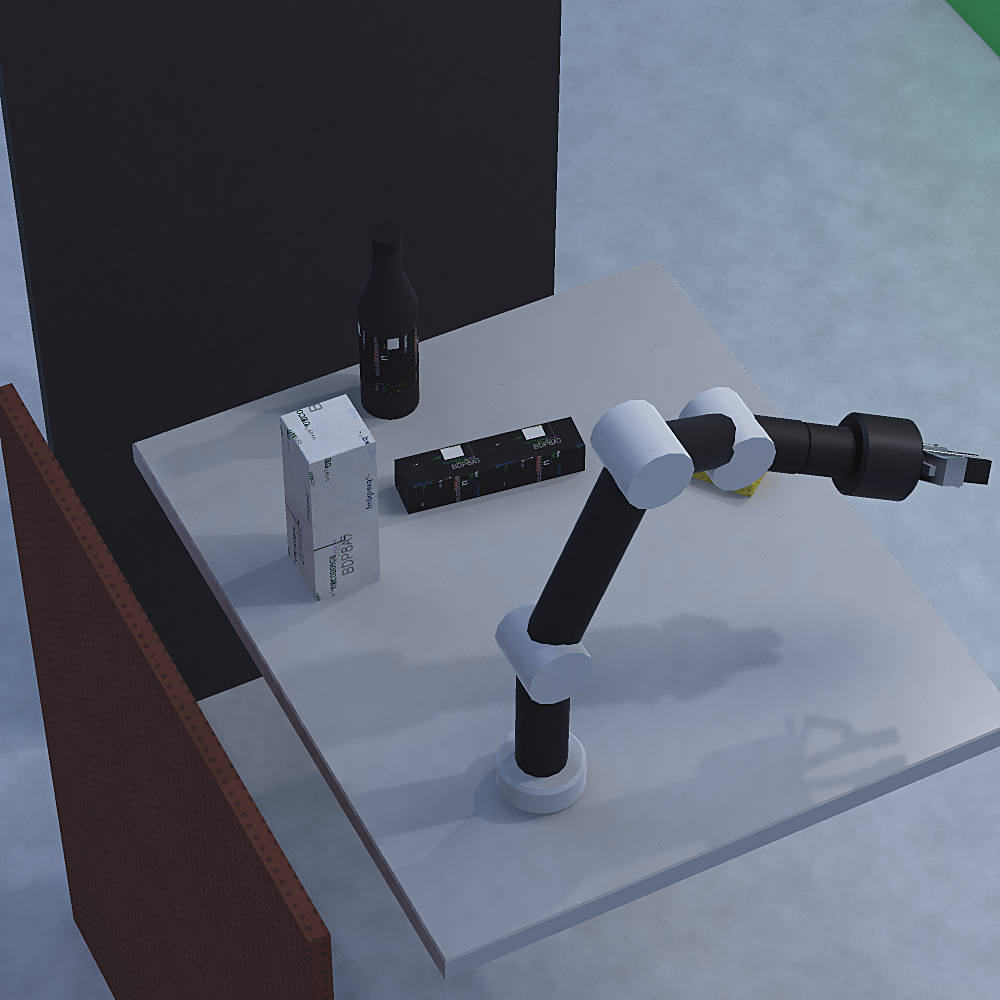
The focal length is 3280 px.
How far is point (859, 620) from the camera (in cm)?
316.7
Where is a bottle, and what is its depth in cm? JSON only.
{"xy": [388, 331], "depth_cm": 325.3}
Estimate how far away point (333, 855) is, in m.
3.907
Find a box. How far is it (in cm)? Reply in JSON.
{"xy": [331, 497], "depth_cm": 308.1}
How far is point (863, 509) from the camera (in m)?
4.291
